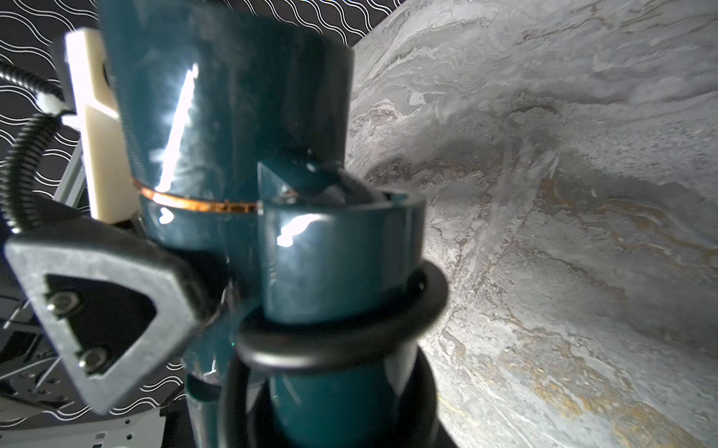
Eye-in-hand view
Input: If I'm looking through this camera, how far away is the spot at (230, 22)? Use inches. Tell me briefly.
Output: From the lens, the spot at (230, 22) is about 2 inches away.
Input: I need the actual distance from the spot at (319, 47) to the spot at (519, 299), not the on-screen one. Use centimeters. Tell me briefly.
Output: Measured point to point, the spot at (319, 47) and the spot at (519, 299) are 22 centimeters apart.
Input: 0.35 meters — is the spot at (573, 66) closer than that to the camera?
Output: yes
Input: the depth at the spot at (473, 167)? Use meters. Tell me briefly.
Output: Along the camera's viewing axis, the spot at (473, 167) is 0.27 meters out.
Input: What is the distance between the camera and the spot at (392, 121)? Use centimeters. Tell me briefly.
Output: From the viewpoint of this photo, the spot at (392, 121) is 39 centimeters away.
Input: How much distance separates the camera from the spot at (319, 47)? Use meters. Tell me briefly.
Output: The z-distance from the camera to the spot at (319, 47) is 0.06 meters.
